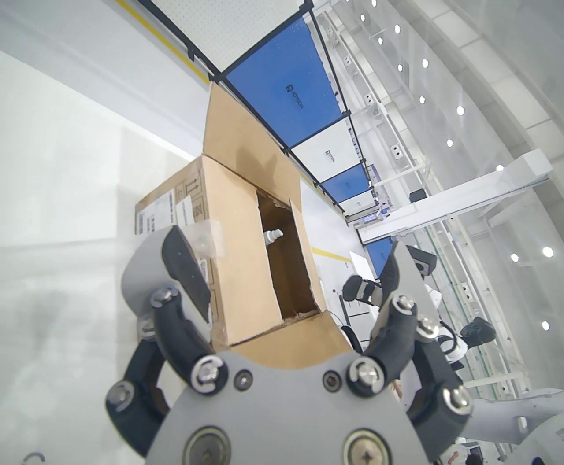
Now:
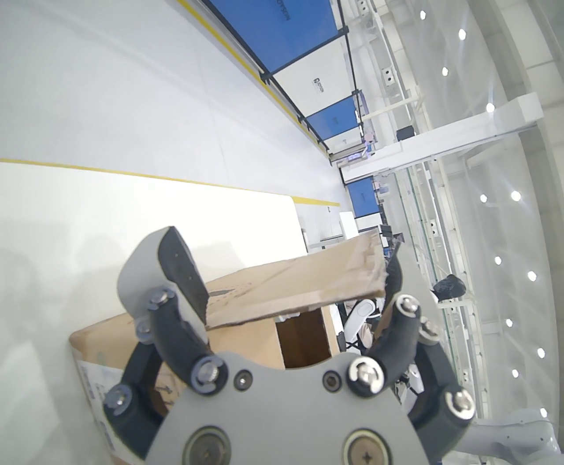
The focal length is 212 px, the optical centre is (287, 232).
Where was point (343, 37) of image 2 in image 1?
[346, 117]
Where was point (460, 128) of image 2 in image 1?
[472, 189]
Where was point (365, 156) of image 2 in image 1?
[380, 217]
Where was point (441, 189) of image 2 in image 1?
[465, 248]
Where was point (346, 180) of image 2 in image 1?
[364, 241]
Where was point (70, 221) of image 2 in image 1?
[156, 157]
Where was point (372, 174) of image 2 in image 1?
[390, 234]
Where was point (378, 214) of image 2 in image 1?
hidden
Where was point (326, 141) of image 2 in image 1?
[341, 203]
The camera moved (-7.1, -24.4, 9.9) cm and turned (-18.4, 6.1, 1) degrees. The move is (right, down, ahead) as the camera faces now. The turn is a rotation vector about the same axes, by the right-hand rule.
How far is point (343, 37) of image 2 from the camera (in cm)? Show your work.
In image 1: (346, 117)
Lens distortion: too large to triangulate
Depth by eye: about 233.0 cm
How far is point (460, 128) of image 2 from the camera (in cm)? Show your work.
In image 1: (472, 189)
Lens distortion: too large to triangulate
Depth by eye: about 436.3 cm
